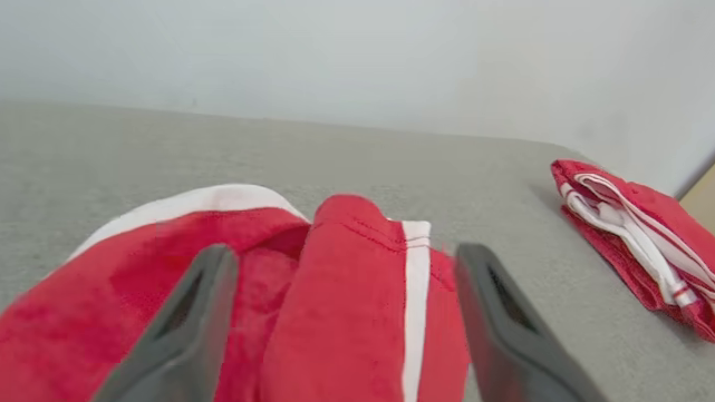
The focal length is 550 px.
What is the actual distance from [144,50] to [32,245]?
356mm

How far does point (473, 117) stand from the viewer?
85.3cm

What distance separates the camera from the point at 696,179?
4.532 feet

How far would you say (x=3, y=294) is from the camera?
0.704 feet

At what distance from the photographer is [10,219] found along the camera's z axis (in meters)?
0.246

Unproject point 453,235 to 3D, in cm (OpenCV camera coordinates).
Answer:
(6.4, 2.3, 37.8)

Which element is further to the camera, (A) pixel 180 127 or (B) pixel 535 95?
(B) pixel 535 95

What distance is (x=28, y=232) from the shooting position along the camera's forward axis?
0.798 feet

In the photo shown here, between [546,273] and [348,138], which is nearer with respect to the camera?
[546,273]

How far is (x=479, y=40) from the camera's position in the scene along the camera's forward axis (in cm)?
75.0

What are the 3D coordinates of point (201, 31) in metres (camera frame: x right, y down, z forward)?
(-0.162, -0.176, 0.557)

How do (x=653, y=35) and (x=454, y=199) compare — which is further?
(x=653, y=35)

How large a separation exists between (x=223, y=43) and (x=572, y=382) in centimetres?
56.8

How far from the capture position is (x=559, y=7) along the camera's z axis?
777 millimetres

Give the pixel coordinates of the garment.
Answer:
(336, 326)

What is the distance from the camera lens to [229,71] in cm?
60.5

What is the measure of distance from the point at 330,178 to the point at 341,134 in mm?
83

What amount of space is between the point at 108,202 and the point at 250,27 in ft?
1.169
